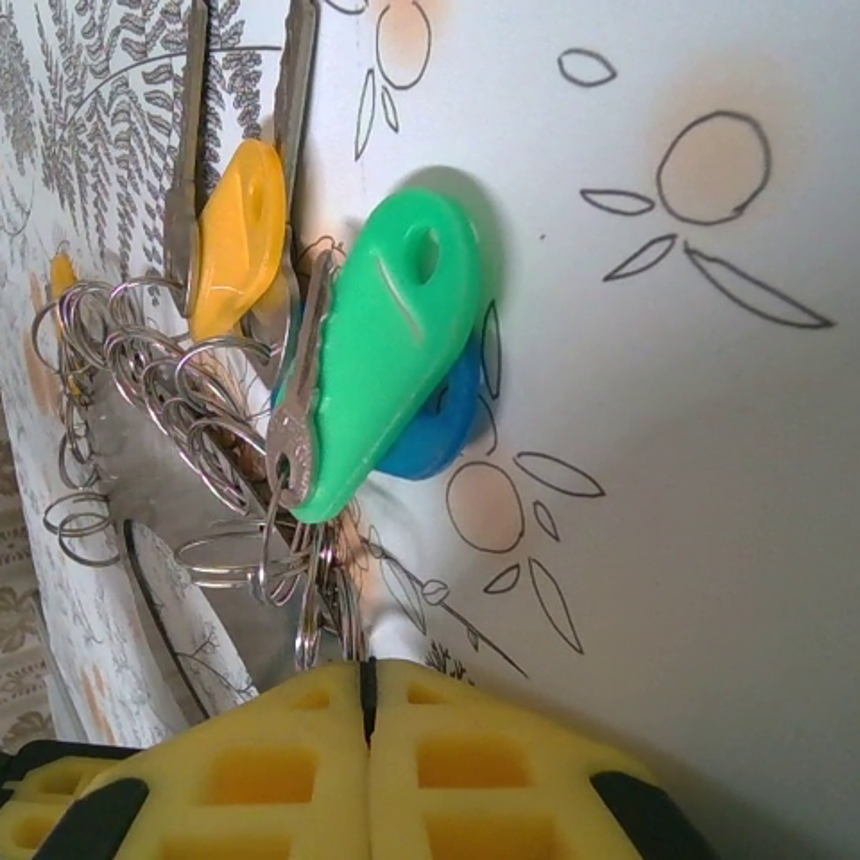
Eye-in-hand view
Which direction, left or right, would the yellow key near (x=237, y=232) need to go to end up on the other side of the blue key near (x=445, y=438) as seen by the camera?
=> Right
A curtain drawn across the picture starting from the right side would cover which first, the blue key near (x=445, y=438) or the yellow key near (x=237, y=232)?
=> The blue key
